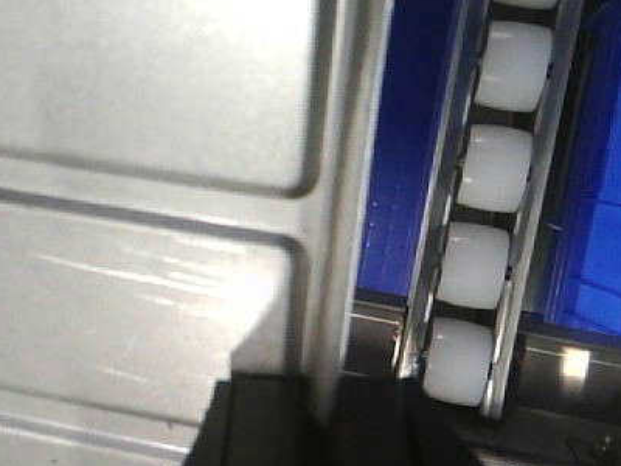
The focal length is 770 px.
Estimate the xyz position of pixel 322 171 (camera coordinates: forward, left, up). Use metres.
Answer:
(0.115, -0.002, 0.009)

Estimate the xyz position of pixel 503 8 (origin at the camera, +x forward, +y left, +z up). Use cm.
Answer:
(27.1, -6.8, 7.9)

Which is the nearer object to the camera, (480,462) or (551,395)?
(480,462)

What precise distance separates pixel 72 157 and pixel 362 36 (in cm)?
4.9

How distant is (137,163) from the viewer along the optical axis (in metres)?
0.12

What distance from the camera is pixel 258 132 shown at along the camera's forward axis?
0.379 feet

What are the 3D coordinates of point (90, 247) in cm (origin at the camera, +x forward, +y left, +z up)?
(12.4, 3.5, -0.2)

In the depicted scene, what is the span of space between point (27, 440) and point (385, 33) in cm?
9.3

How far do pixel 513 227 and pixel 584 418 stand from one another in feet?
0.25

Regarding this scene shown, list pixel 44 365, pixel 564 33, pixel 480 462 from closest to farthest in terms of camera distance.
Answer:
pixel 480 462, pixel 44 365, pixel 564 33

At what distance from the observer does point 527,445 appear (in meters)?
0.28

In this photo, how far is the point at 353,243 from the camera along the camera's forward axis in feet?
0.38

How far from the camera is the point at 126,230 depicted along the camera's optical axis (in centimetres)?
12.2

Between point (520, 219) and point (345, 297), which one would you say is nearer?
point (345, 297)

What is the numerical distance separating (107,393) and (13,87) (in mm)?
53

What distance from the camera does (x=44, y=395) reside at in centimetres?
13.3

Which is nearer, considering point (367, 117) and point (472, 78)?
point (367, 117)

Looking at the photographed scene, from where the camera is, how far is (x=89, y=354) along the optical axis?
130 mm

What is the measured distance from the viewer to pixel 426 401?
10.4 cm

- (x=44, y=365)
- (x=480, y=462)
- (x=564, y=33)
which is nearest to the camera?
(x=480, y=462)

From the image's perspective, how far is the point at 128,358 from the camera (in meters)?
0.13

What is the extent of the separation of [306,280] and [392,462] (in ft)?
0.12

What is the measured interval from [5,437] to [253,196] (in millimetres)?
64
